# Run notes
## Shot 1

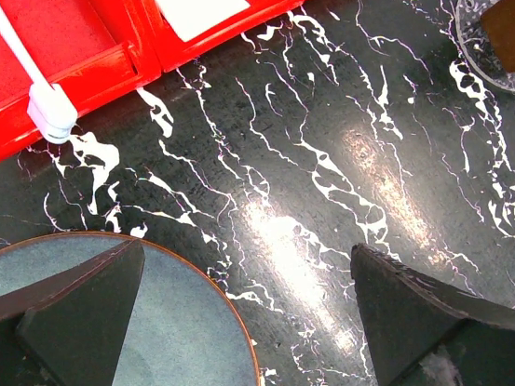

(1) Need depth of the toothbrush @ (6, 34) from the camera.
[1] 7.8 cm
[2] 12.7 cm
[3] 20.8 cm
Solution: 3
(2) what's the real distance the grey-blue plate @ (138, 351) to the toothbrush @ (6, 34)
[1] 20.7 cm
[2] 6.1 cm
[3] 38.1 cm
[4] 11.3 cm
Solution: 1
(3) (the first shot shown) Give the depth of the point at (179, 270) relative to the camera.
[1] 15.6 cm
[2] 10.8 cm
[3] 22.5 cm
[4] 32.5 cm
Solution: 3
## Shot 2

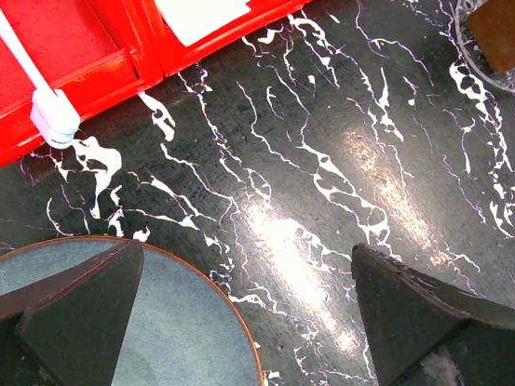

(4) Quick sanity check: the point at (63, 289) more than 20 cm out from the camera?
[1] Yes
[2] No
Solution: 2
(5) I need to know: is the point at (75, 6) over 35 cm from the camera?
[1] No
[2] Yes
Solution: 1
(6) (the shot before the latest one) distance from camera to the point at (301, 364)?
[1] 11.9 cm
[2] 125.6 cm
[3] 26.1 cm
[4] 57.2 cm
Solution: 3
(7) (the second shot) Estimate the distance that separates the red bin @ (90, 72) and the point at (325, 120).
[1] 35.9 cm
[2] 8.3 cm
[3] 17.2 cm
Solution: 3
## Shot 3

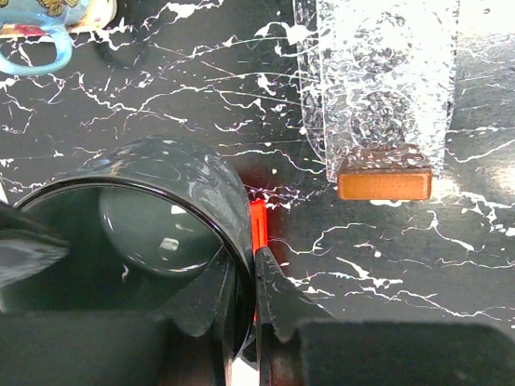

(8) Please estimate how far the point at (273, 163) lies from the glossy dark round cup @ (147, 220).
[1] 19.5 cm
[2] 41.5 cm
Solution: 1
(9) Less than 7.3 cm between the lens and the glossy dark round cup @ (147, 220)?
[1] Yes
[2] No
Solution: 2
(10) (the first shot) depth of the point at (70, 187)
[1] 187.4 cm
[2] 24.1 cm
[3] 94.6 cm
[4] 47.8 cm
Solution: 2
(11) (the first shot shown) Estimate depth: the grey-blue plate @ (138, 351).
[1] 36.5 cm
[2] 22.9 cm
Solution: 2
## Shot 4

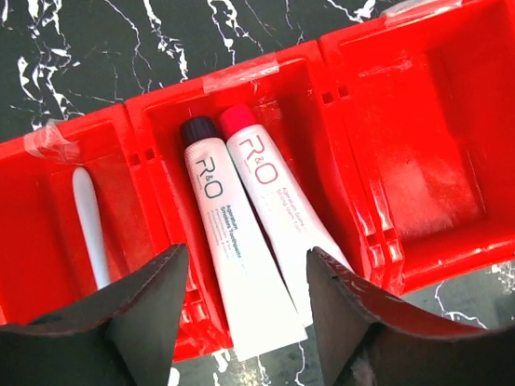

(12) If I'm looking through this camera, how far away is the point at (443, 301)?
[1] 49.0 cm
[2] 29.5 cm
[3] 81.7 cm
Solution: 2
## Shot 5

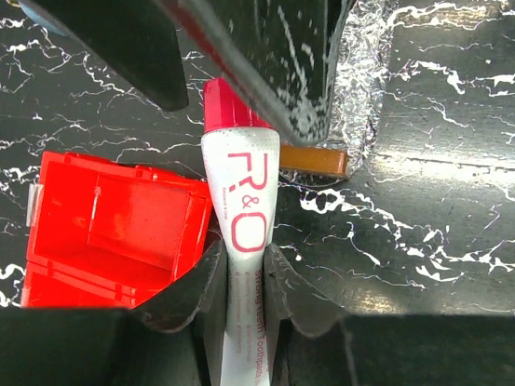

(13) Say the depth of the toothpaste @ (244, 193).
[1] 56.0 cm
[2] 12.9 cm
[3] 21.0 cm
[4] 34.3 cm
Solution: 2
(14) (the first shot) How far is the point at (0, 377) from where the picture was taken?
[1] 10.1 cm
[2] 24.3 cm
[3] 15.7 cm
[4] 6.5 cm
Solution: 4
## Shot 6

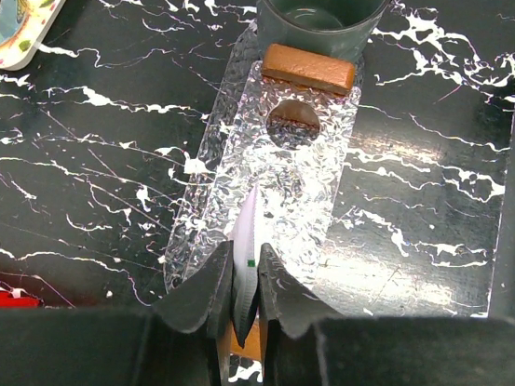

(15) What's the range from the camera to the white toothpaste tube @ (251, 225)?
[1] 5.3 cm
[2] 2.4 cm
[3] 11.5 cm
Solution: 3
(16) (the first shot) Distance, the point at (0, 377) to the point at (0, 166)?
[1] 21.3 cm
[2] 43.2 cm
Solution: 1
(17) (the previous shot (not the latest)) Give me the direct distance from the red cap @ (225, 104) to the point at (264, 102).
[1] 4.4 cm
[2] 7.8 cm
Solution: 1
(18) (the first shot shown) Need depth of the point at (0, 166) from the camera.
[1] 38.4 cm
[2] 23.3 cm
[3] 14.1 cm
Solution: 2
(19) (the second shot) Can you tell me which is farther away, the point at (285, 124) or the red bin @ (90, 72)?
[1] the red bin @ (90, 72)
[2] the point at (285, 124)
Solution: 2
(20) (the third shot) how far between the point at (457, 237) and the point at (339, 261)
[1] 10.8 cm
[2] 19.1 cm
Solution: 1
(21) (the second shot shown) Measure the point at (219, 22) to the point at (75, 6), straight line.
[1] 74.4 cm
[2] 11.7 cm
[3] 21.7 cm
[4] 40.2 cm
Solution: 2
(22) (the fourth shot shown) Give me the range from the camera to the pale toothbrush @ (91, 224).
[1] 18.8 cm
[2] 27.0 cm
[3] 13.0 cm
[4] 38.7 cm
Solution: 2
